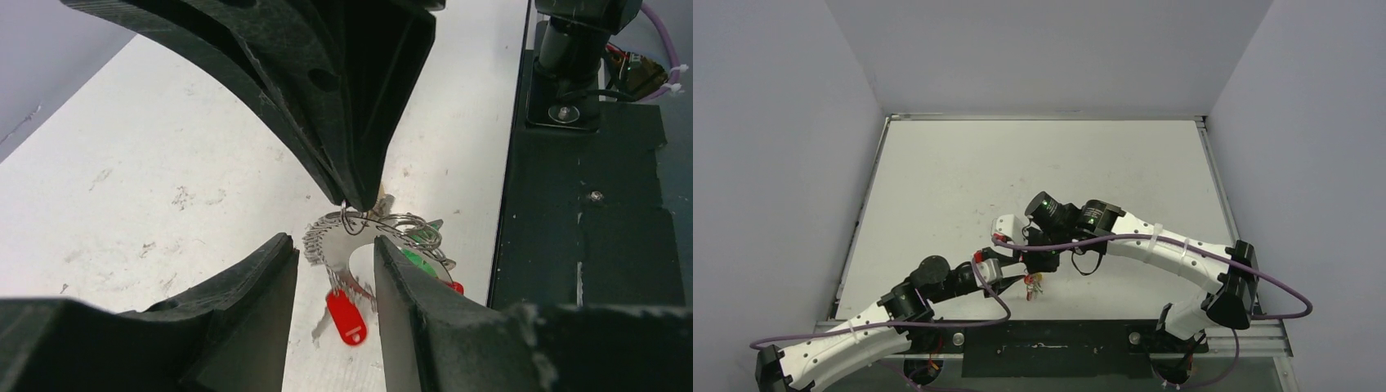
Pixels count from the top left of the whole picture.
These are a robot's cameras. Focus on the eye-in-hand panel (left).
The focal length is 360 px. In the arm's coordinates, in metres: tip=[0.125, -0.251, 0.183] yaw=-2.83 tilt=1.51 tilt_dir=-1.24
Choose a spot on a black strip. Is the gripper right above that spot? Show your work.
Black strip: pixel (588, 245)
Where the gripper would land: (332, 240)
Gap right in the image ≈ 0.189 m
Gap up in the image ≈ 0.075 m
Image right, in the arm's axes = (cos(yaw), sin(yaw)) = (cos(-2.83), sin(-2.83)) = (-0.952, -0.307)
Image up, in the arm's axes = (-sin(yaw), cos(yaw)) = (0.307, -0.952)
Move = gap right × image right + gap up × image up = 0.189 × (-0.952, -0.307) + 0.075 × (0.307, -0.952) = (-0.157, -0.129) m
Target = tip + move = (0.125, -0.251) + (-0.157, -0.129) = (-0.032, -0.380) m
Distance to move = √((-0.157)² + (-0.129)²) = 0.203 m
Lined up (within 0.02 m)? 0.203 ≥ 0.02, so no
